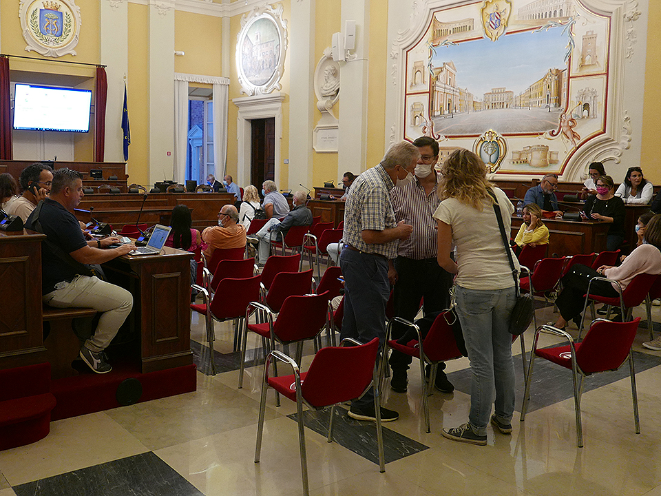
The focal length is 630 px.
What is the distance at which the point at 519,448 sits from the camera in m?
3.22

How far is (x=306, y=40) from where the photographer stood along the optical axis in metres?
13.0

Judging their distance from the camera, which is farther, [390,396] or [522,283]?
[522,283]

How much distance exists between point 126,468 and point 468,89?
9051mm

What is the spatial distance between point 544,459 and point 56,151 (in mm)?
12784

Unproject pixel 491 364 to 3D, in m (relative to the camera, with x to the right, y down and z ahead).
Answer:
(0.81, 0.58, 3.18)

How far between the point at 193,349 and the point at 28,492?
2.24 meters

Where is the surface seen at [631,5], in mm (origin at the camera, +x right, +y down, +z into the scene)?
(4016, -3251, 8611)

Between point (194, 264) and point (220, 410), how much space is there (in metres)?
1.91

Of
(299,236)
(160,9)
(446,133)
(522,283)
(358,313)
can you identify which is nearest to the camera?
(358,313)

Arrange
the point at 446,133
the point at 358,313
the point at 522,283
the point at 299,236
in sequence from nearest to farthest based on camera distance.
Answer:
the point at 358,313, the point at 522,283, the point at 299,236, the point at 446,133

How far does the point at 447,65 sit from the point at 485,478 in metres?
9.05

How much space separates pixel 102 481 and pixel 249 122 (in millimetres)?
13200

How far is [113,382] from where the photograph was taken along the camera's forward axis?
355 cm

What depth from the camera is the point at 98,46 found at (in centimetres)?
1327

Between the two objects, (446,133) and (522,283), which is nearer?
(522,283)

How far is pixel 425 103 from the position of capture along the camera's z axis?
36.9 feet

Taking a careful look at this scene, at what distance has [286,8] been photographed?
13577 millimetres

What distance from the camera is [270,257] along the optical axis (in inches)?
198

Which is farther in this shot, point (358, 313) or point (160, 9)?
point (160, 9)

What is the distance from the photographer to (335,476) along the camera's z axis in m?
2.86

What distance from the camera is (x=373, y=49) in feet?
39.5

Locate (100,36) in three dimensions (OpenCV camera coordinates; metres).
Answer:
(-4.93, -4.55, 13.21)
